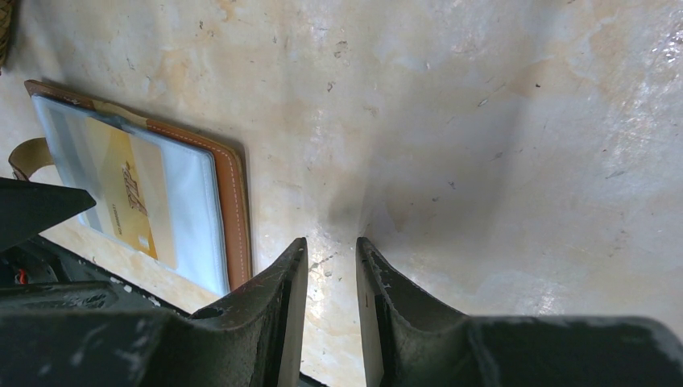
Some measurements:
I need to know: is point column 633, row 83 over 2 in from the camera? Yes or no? Yes
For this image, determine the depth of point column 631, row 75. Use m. 0.086 m
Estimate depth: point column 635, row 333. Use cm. 3.3 cm
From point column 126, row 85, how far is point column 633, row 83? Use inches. 8.0 in
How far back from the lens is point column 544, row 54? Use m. 0.092 m
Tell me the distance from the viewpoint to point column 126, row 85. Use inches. 6.9 in
